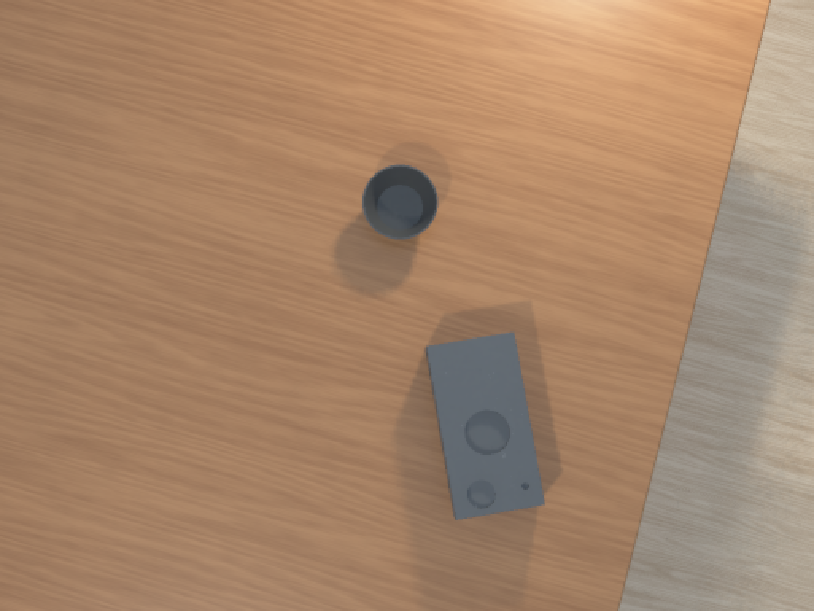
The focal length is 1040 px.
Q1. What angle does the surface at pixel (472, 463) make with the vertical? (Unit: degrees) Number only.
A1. 89

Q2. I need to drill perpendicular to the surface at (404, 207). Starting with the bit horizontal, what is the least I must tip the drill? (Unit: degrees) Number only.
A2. 90

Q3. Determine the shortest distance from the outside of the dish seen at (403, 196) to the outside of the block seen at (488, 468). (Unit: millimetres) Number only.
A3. 93

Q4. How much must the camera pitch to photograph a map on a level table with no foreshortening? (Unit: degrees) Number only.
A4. 6

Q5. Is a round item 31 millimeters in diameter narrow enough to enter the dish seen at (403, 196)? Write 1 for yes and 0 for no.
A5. 1

